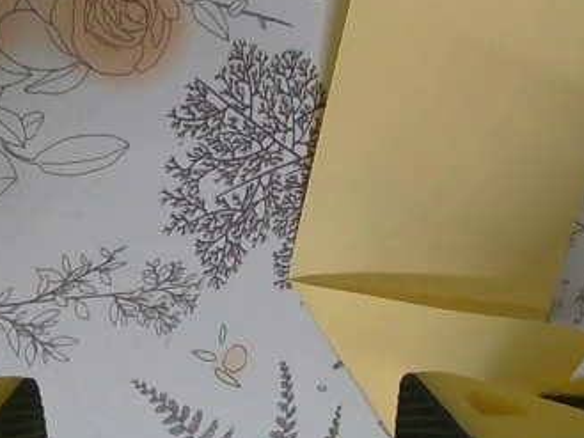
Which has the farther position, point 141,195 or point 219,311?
point 219,311

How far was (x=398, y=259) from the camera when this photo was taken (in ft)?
0.66

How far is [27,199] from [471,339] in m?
0.14

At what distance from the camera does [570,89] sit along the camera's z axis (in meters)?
0.21

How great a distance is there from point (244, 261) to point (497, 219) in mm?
83

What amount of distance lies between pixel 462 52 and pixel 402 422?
0.396 feet

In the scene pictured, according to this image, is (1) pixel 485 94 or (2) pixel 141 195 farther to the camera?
(1) pixel 485 94

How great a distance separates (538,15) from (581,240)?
106mm

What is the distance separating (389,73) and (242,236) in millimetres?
58

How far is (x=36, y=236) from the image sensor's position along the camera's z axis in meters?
0.14

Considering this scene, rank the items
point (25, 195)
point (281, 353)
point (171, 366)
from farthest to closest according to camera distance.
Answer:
point (281, 353)
point (171, 366)
point (25, 195)

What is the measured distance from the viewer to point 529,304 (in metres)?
0.23

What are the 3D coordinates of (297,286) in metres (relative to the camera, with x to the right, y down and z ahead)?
(0.001, 0.017, 0.186)

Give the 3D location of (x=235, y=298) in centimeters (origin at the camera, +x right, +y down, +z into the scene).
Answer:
(-1.4, 2.0, 17.4)

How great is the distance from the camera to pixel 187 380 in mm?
170

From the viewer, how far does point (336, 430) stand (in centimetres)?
20.8

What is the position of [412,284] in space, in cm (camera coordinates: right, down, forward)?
(3.4, 1.8, 20.5)

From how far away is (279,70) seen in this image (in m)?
0.17

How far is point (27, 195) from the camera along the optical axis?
0.14m

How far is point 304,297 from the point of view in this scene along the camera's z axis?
18.8 centimetres

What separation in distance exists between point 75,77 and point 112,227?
0.03 meters

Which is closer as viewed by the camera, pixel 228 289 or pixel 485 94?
pixel 228 289

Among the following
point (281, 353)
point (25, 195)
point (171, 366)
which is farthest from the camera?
point (281, 353)
